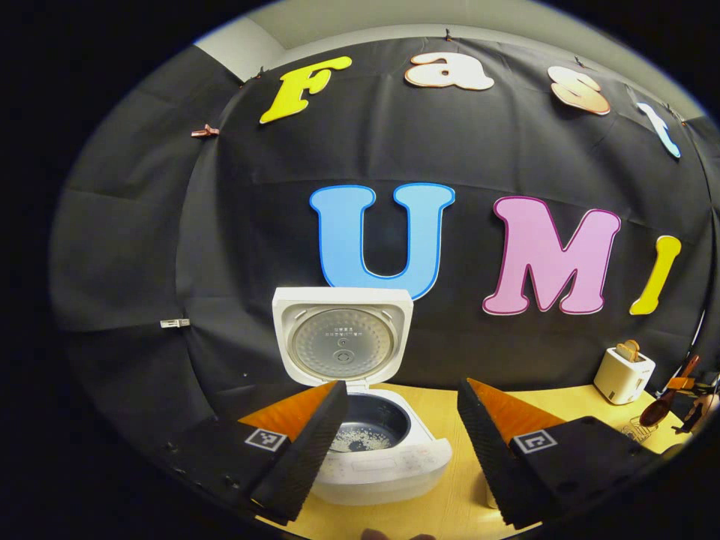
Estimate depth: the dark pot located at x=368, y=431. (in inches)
That's 16.7 in.
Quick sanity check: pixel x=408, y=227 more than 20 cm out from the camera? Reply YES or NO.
YES
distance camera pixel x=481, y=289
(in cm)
The depth is 48.3 cm.
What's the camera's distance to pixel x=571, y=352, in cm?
The depth is 43.5 cm.
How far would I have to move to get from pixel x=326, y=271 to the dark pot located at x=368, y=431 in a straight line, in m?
Best guess: 0.446 m.
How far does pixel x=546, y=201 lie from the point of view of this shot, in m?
Pixel x=546, y=201 sits about 0.385 m away.
